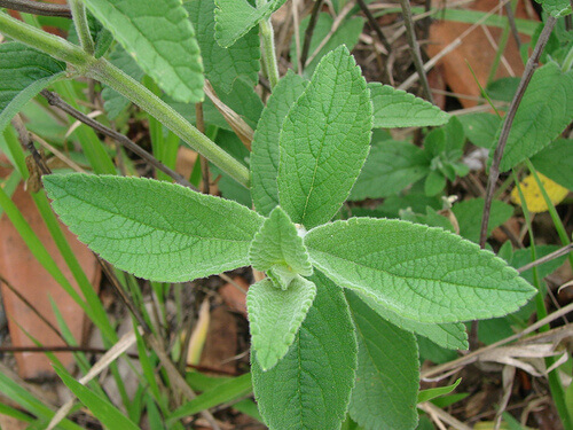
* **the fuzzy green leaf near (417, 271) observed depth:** 0.278 meters
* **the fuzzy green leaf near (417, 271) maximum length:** 0.073 meters
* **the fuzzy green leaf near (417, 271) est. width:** 0.029 meters
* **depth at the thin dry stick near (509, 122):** 0.354 meters
